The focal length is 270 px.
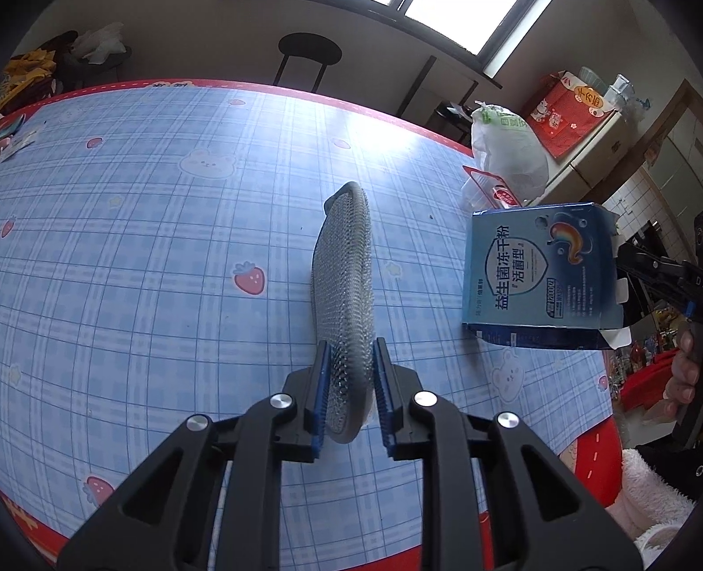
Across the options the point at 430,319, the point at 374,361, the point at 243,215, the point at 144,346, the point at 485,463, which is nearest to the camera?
the point at 485,463

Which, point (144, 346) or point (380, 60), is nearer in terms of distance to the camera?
point (144, 346)

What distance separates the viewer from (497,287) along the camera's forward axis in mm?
227

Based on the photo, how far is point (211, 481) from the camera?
0.05 m

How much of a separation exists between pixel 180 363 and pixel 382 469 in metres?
0.16

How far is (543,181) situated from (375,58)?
107.3 centimetres

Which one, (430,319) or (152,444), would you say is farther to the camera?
(430,319)

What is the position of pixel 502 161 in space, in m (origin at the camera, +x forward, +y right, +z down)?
(0.426, 0.289, -0.236)

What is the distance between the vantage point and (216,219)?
0.22m

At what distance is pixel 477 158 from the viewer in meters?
0.46

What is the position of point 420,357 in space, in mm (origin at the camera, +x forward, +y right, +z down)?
(227, 60, 63)

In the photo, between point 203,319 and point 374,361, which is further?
point 203,319

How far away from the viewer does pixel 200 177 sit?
23.2 cm

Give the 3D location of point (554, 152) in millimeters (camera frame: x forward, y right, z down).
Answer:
(1122, 1187, -771)

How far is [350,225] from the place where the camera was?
13.9cm

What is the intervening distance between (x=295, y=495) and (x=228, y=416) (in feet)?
0.23

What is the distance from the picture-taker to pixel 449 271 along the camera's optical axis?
0.30 meters

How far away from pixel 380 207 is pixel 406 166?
0.433 feet

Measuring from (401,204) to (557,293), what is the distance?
212 millimetres

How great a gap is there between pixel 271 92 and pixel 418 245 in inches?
14.56

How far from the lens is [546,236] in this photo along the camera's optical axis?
0.19 meters

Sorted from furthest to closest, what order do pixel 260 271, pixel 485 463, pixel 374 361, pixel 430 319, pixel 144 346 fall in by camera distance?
pixel 430 319
pixel 260 271
pixel 144 346
pixel 374 361
pixel 485 463

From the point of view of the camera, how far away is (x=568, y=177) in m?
1.12
